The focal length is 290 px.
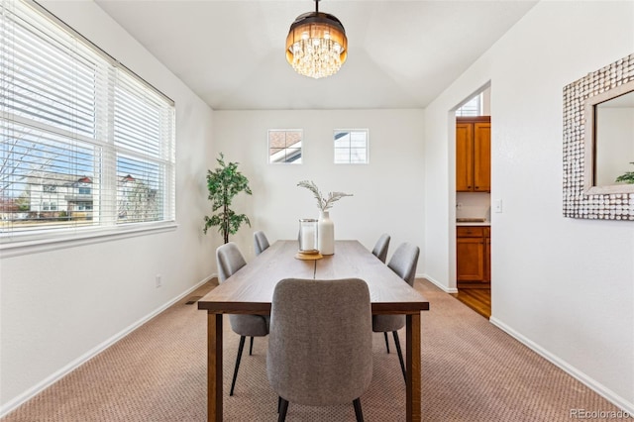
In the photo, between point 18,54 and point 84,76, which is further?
point 84,76

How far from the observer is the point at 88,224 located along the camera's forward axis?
88.3 inches

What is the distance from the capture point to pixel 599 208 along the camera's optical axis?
5.73 feet

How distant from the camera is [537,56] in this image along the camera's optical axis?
2.28 m

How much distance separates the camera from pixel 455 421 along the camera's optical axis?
1.54 m

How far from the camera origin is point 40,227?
185 cm

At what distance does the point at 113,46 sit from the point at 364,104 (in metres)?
3.17

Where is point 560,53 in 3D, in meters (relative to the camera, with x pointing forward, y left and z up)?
(2.07, -1.71, 1.10)

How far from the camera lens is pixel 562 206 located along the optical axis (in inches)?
80.8

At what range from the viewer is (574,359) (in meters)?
1.95

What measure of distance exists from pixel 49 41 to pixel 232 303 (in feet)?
7.04

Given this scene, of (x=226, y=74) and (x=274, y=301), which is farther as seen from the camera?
(x=226, y=74)

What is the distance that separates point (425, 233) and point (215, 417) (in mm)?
3956

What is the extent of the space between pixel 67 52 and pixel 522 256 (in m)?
3.79

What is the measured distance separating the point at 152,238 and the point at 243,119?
97.5 inches

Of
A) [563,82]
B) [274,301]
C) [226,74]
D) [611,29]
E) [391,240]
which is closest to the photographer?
[274,301]

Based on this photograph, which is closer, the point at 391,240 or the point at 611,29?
the point at 611,29

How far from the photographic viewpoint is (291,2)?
2.66 meters

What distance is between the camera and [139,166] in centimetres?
289

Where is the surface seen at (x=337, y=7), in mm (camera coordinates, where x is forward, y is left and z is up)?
(2752, -190, 1902)

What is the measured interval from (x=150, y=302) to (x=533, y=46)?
4.06 metres

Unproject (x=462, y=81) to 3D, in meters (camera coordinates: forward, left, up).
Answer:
(3.45, -1.70, 1.51)

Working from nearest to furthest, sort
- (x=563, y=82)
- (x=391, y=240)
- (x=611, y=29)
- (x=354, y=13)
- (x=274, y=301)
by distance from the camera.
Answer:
(x=274, y=301)
(x=611, y=29)
(x=563, y=82)
(x=354, y=13)
(x=391, y=240)
